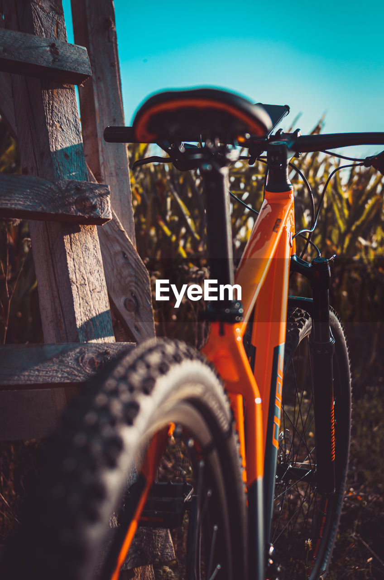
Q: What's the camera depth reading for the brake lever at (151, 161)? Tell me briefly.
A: Estimated at 116 centimeters.
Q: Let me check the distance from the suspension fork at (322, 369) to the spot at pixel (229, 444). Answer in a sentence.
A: I get 47 centimeters.
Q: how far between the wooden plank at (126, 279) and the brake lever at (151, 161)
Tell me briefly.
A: Close to 33 centimeters.
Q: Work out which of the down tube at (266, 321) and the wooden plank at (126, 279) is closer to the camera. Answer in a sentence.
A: The down tube is in front.
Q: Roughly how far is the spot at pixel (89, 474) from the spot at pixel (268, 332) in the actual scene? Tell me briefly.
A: Looks like 51 centimeters.
